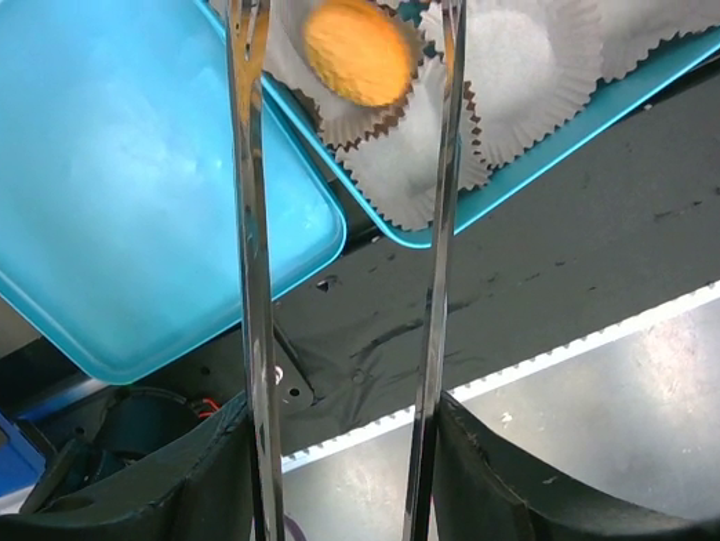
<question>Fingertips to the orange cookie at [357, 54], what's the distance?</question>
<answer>About 15.9 cm</answer>
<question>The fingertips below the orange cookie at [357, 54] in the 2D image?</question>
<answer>Yes</answer>
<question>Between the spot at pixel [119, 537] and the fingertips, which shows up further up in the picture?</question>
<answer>The fingertips</answer>
